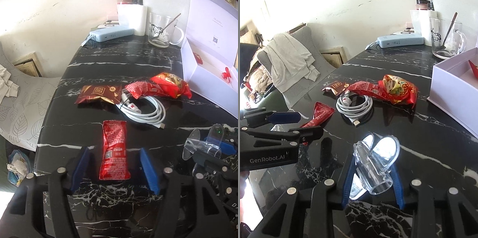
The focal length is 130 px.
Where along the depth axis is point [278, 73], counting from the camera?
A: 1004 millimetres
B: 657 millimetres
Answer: B
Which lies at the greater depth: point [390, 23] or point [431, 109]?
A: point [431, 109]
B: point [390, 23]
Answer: B
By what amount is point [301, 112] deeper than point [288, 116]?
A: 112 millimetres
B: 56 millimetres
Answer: B
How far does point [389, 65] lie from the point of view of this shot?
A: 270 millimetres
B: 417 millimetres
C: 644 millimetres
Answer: A
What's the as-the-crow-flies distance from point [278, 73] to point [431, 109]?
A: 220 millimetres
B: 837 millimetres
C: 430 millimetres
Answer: B
